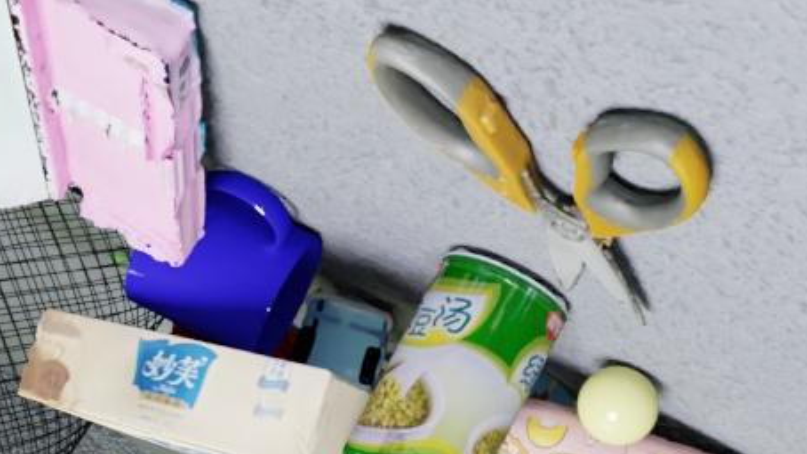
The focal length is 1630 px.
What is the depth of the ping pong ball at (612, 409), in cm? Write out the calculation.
Edges: (575, 404), (659, 404)
True span ≈ 4.3 cm
Span in the image = 659 − 575 = 84 px
Depth = focal length × true span / span in the image = 1630 × 4.3 / 84 = 83.4 cm
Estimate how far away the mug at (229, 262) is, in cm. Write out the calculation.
Edges: (130, 253), (278, 347)
True span ≈ 9.7 cm
Span in the image = √((278 − 130)² + (347 − 253)²) = 175 px
Depth = focal length × true span / span in the image = 1630 × 9.7 / 175 = 90.3 cm
